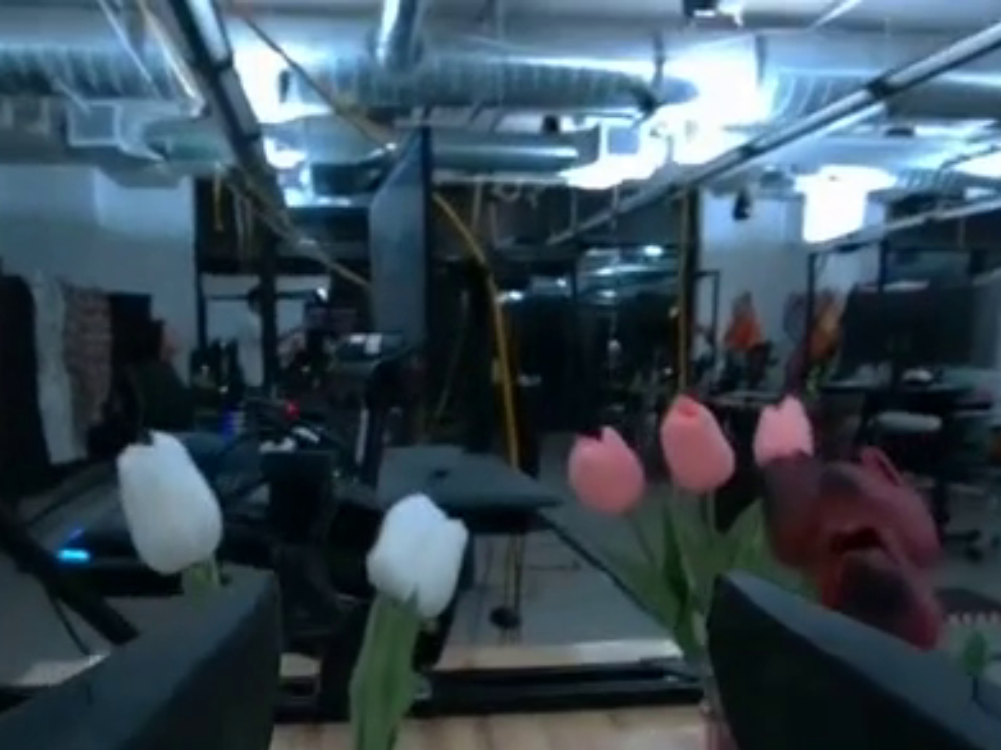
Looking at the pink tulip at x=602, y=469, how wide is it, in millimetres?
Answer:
41
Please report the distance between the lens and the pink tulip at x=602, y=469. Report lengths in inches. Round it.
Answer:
18
